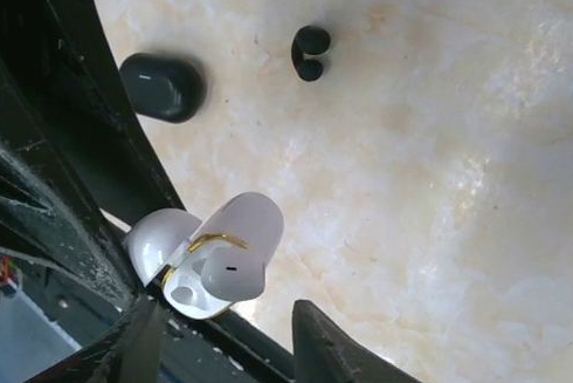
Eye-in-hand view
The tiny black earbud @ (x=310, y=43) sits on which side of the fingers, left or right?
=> right
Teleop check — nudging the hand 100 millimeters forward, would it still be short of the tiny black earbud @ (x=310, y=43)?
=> yes
